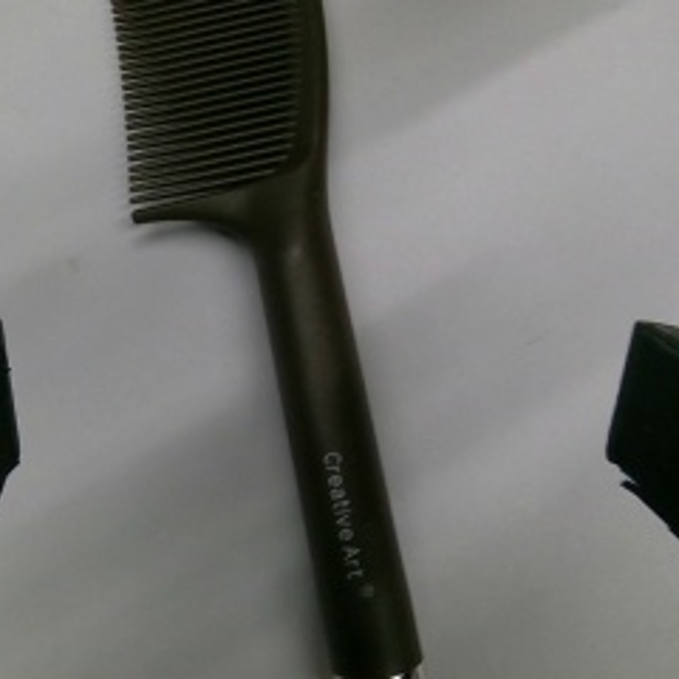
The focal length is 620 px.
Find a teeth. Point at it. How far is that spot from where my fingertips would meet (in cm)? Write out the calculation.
Where the fingertips would meet: pixel (324, 380), depth ~ 11.4 cm
Teeth: pixel (210, 49), depth ~ 15.1 cm
Forward = object depth - fingertip depth = 15.1 - 11.4 = 3.7 cm
Right of the fingertips ~ -2.5 cm
Down from the fingertips ~ -7.9 cm
Distance = sqrt(forward**2 + right**2 + down**2) = sqrt(3.7**2 + (-2.5)**2 + (-7.9)**2) = 9.1 cm
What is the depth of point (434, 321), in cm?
14.5
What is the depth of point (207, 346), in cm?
14.3
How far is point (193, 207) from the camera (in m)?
0.14
